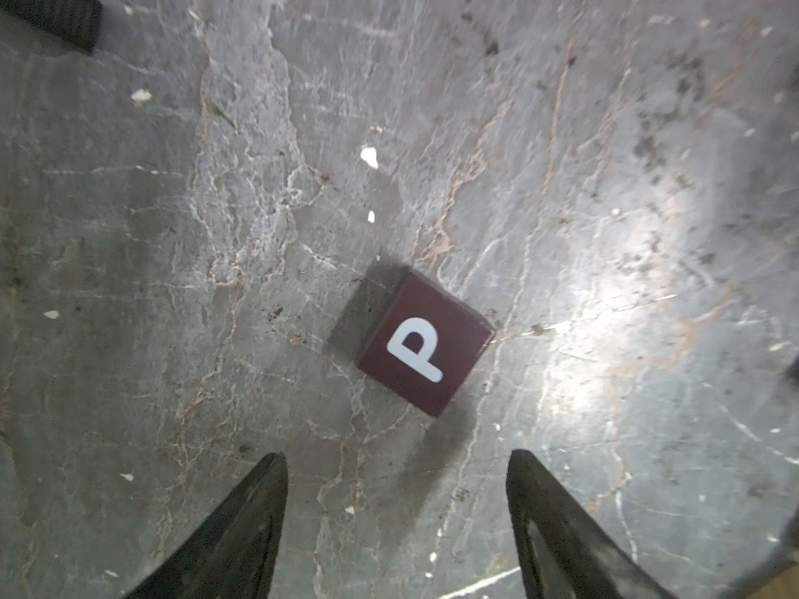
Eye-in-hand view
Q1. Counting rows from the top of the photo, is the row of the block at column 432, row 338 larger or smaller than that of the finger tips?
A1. smaller

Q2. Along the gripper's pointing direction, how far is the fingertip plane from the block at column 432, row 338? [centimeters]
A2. 1.4

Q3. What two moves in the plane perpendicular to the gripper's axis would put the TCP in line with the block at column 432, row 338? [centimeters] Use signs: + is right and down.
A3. (1.0, -3.4)

